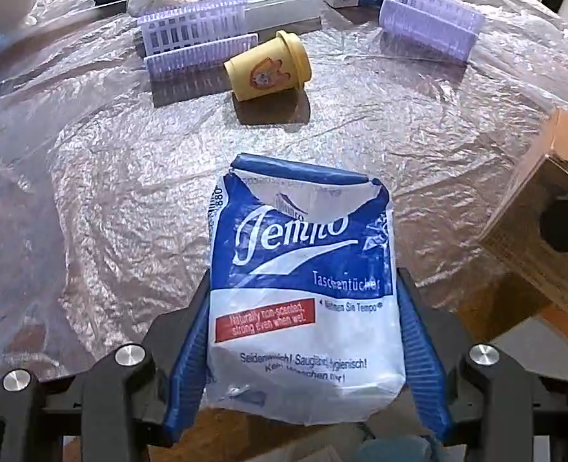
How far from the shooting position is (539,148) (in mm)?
110

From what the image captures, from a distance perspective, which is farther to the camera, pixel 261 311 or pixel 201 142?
pixel 201 142

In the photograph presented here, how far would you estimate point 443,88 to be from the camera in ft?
0.76

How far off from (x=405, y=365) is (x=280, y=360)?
33mm

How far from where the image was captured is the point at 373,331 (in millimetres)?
101

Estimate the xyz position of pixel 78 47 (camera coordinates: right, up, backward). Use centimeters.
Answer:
(-15.9, 13.4, -24.9)

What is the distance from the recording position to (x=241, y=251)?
10.6 cm

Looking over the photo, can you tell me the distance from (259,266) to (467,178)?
14.3cm

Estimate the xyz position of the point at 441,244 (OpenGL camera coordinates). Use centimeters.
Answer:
(7.3, -0.7, -17.5)

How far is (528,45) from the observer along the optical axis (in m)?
0.27

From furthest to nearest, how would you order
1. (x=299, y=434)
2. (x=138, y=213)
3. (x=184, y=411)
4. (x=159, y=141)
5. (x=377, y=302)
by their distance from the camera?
(x=159, y=141)
(x=138, y=213)
(x=299, y=434)
(x=377, y=302)
(x=184, y=411)

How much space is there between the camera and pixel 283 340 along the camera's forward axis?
9.4 centimetres

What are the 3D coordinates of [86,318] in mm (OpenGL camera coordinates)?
(-84, -39, -151)

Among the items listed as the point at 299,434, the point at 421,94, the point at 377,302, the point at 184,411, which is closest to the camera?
the point at 184,411

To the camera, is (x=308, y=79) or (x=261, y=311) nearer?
(x=261, y=311)

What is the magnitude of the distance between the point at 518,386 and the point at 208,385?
0.07 meters

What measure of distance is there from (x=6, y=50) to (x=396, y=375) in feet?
1.19

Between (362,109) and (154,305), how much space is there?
154 mm

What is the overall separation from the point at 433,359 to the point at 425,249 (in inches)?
3.95

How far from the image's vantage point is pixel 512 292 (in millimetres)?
162

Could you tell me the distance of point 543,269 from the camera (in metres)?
0.12

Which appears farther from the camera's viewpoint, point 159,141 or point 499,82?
point 499,82

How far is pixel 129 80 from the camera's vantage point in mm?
227
